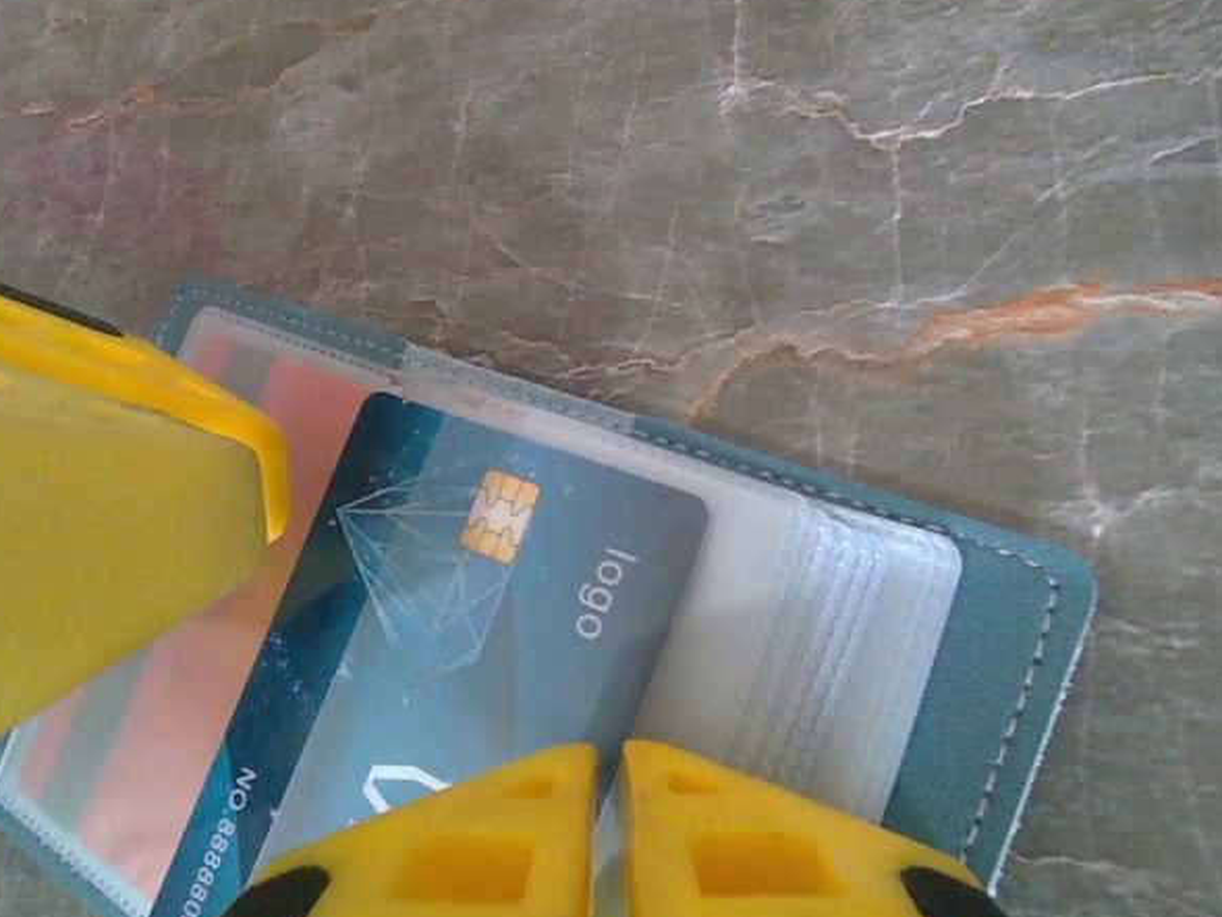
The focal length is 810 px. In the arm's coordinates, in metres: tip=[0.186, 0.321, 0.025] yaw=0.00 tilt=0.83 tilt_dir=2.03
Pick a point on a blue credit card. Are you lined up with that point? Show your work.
Blue credit card: pixel (478, 606)
Going straight down, the gripper lands at: (653, 774)
Gap right in the image: about -0.017 m
Gap up in the image: about 0.020 m
Image right, in the arm's axes = (cos(yaw), sin(yaw)) = (cos(0.00), sin(0.00)) = (1.000, 0.000)
Image up, in the arm's axes = (-sin(yaw), cos(yaw)) = (0.000, 1.000)
Move = gap right * image right + gap up * image up = -0.017 * (1.000, 0.000) + 0.020 * (0.000, 1.000) = (-0.017, 0.020) m
Goal = tip + move = (0.186, 0.321) + (-0.017, 0.020) = (0.169, 0.341) m
Distance to move = sqrt((-0.017)^2 + 0.020^2) = 0.026 m
Lined up (within 0.02 m)? 0.026 >= 0.02, so no
